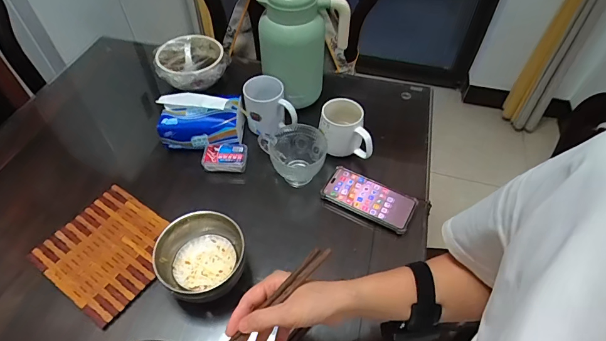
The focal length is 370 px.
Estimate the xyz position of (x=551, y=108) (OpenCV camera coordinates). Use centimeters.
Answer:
(126.4, -31.8, 188.7)

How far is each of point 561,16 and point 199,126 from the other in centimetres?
162.9

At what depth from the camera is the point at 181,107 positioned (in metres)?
0.748

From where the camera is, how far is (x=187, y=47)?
0.910 metres

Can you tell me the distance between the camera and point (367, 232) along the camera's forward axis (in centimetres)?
68.9

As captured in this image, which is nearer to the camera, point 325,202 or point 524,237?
point 524,237

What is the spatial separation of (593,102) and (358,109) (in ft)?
1.378

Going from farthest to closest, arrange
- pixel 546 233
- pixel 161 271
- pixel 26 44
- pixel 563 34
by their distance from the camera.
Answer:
pixel 563 34 > pixel 26 44 > pixel 161 271 > pixel 546 233

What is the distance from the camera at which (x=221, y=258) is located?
0.582 meters

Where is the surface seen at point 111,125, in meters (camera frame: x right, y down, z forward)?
(-0.885, -0.208, 1.716)

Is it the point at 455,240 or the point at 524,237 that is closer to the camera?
the point at 524,237

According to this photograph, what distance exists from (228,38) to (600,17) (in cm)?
153.6

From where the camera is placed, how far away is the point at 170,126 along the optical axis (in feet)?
2.420

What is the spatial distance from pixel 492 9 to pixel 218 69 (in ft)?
4.917

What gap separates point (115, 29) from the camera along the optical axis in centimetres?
170.9

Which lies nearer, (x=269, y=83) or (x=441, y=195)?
(x=269, y=83)

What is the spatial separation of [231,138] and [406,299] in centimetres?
47.2

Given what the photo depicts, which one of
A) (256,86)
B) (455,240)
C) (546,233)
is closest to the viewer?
(546,233)

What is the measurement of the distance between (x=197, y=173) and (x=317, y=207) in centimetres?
26.1

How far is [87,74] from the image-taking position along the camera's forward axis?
1533 mm

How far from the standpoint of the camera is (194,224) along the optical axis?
1.927 feet

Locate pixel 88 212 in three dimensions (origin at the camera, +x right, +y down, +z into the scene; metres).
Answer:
(-0.394, 0.078, 0.679)

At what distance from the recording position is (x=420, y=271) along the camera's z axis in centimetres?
44.6
